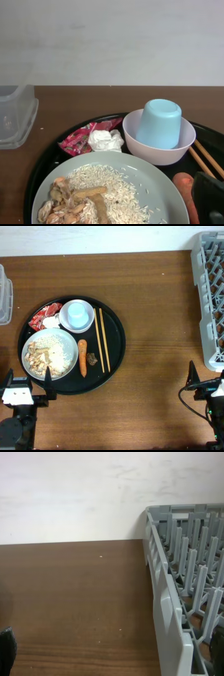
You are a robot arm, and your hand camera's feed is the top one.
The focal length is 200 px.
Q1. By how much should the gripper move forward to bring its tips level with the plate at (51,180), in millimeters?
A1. 143 mm

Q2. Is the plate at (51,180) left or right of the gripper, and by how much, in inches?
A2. Left 2.4 in

